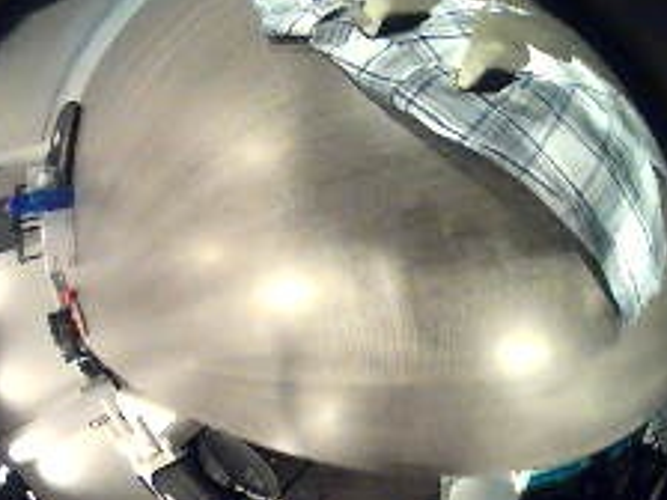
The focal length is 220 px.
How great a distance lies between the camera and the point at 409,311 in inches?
5.15

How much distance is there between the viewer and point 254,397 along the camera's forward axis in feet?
0.59

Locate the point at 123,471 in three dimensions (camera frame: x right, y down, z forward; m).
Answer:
(-3.447, 3.348, 1.327)

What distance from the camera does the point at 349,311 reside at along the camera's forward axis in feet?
0.47

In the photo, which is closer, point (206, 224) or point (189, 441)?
point (206, 224)

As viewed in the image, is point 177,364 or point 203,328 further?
point 177,364

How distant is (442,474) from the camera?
115mm

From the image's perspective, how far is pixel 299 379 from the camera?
16.0cm

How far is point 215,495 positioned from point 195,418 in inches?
47.83

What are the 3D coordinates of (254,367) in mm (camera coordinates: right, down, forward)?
(-73, 106, 177)

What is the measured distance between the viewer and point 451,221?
12.2 cm

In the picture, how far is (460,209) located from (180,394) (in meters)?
0.40

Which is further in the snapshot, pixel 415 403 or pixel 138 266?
pixel 138 266

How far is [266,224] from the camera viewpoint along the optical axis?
0.16m

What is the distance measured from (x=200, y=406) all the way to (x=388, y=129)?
1.196 feet

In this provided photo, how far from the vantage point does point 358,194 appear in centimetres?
14.0

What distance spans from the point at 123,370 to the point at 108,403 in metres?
2.84
